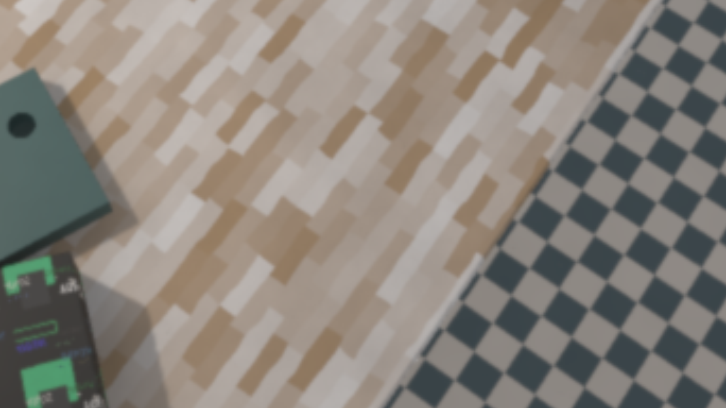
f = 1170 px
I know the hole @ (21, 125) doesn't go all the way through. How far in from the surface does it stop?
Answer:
around 1.4 cm
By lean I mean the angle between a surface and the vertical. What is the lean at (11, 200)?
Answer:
around 90 degrees
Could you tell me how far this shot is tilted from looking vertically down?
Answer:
around 19 degrees
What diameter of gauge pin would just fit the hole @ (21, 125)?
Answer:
around 1.7 cm
